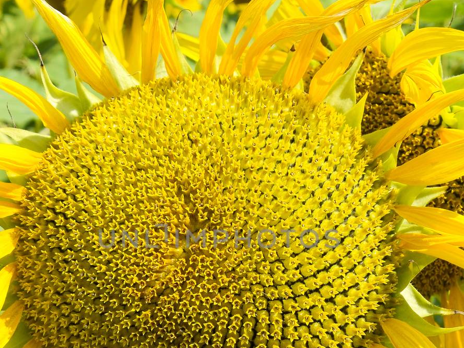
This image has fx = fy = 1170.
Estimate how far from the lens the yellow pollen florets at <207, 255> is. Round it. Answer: 45 centimetres
